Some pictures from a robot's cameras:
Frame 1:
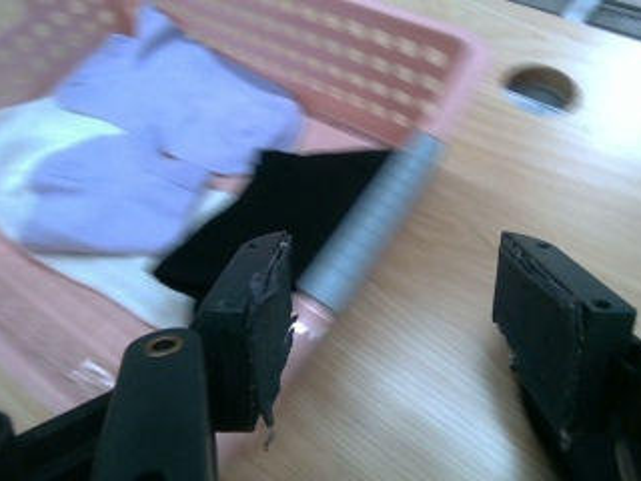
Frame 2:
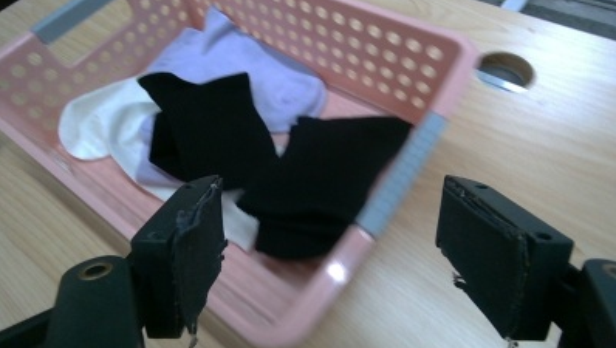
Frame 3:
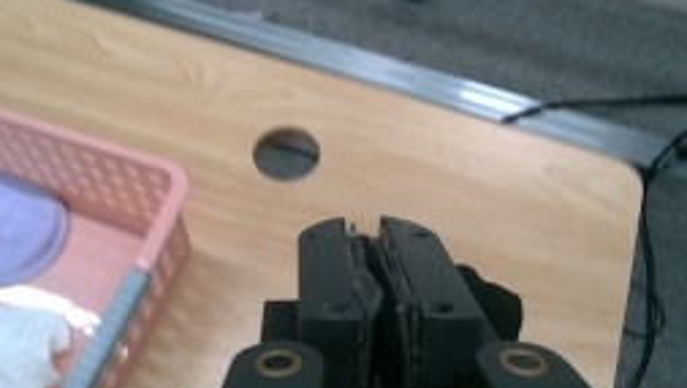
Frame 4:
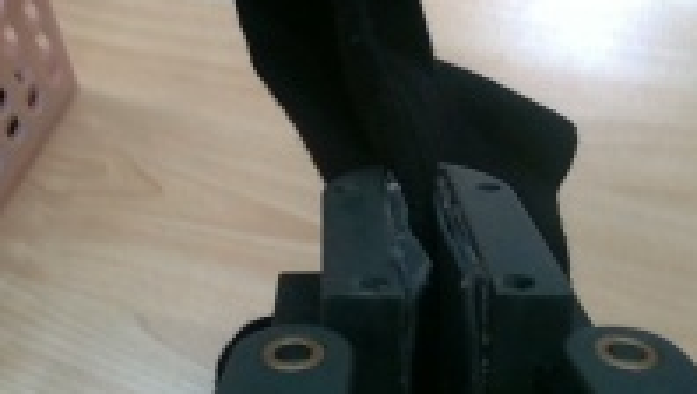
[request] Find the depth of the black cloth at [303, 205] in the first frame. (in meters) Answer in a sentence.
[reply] As far as I can tell, the black cloth at [303, 205] in the first frame is 0.225 m from the camera.
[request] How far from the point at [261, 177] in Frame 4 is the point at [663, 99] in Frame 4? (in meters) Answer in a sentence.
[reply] The distance separating the point at [663, 99] in Frame 4 and the point at [261, 177] in Frame 4 is roughly 0.168 m.
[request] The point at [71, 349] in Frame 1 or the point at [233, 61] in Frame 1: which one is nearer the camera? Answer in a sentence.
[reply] Looking at the point at [71, 349] in Frame 1 and the point at [233, 61] in Frame 1, what sits nearer the lens is the point at [71, 349] in Frame 1.
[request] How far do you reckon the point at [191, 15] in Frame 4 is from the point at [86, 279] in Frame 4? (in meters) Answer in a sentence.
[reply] The direct distance between the point at [191, 15] in Frame 4 and the point at [86, 279] in Frame 4 works out to 0.136 m.
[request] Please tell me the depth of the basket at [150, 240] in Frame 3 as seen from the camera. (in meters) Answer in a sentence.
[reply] As far as I can tell, the basket at [150, 240] in Frame 3 is 0.307 m from the camera.
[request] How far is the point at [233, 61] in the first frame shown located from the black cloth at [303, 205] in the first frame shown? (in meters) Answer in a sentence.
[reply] Going straight from the point at [233, 61] in the first frame shown to the black cloth at [303, 205] in the first frame shown covers 0.141 m.
